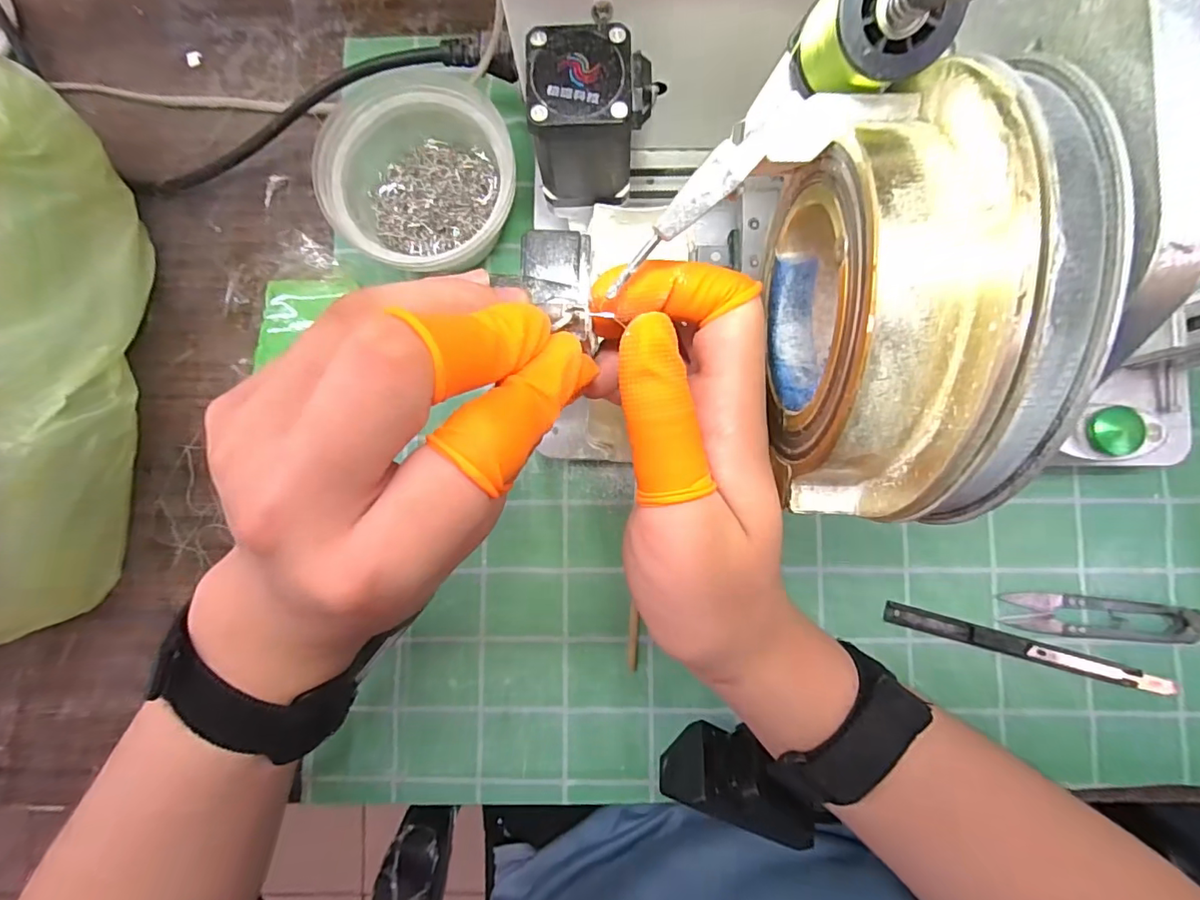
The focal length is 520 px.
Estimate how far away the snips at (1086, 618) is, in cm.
28.4
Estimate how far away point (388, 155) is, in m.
0.258
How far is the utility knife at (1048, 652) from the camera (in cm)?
28.2
